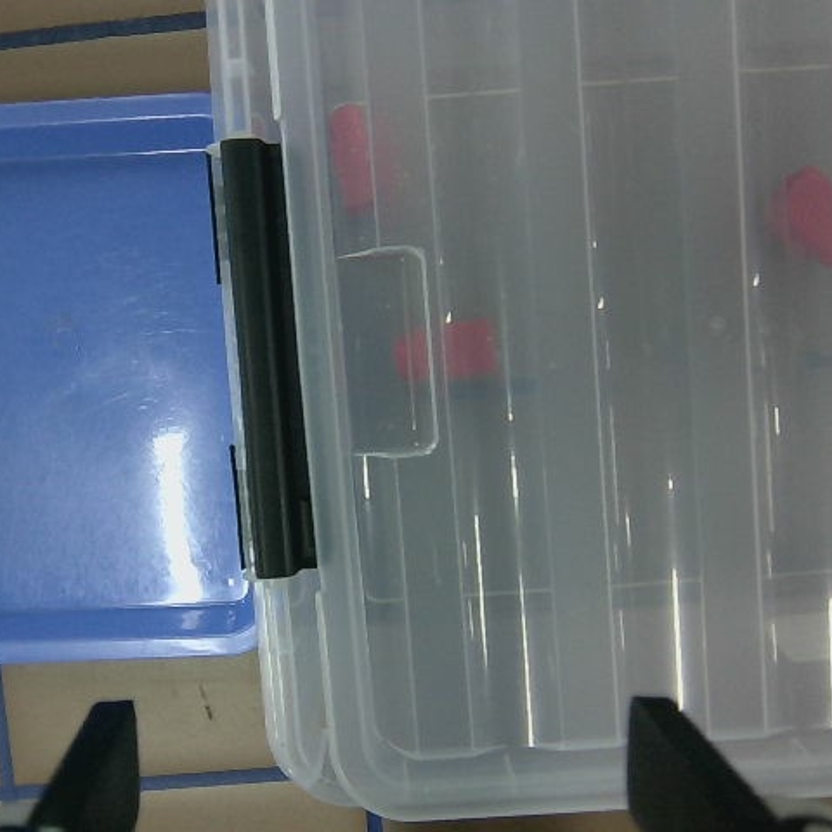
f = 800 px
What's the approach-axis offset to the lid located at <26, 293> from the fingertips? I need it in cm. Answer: 35.5
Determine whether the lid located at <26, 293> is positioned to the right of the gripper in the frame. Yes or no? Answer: no
